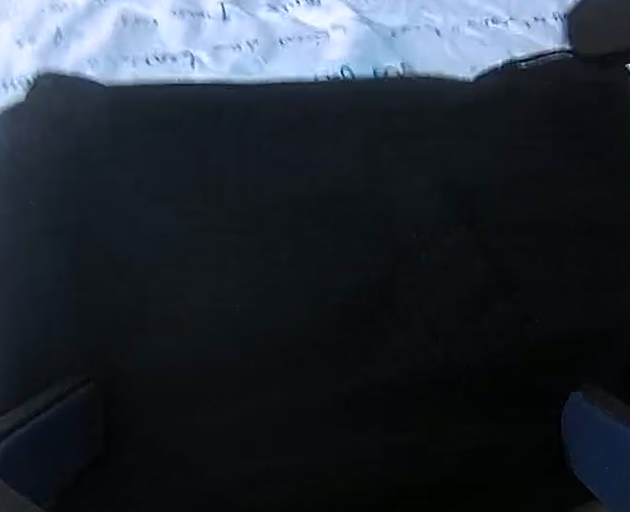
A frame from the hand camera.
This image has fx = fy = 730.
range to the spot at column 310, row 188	207 mm
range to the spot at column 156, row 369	159 mm
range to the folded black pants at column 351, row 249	184 mm
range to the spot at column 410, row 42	364 mm
